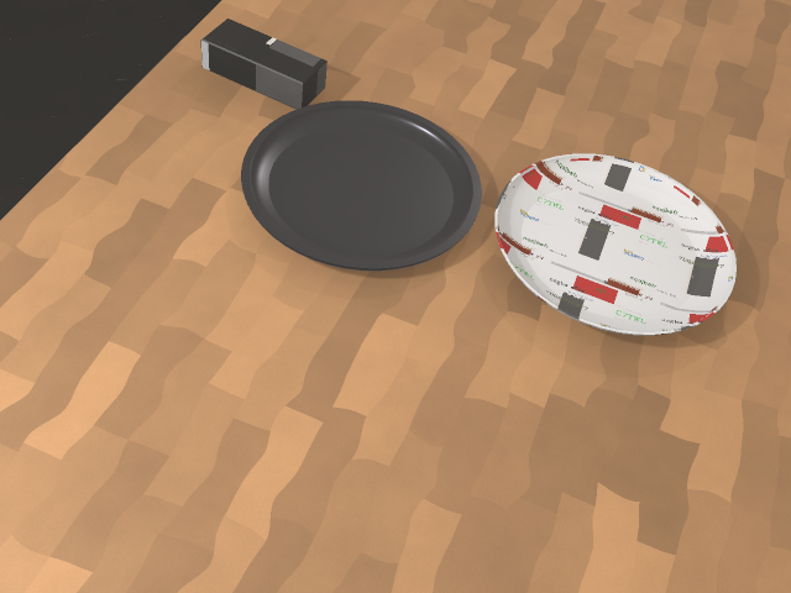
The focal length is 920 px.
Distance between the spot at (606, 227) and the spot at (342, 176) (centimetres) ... 15.0 centimetres
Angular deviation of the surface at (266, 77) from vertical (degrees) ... 0°
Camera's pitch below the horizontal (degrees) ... 50°
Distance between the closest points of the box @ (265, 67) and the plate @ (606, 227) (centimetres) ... 13.2 centimetres
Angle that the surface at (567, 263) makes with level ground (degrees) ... 0°
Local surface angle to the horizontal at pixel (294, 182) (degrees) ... 0°
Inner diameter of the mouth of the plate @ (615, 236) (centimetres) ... 13.0 centimetres
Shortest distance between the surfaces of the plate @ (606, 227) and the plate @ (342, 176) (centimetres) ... 0.9 centimetres
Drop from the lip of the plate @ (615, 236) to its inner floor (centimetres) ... 1.0 centimetres
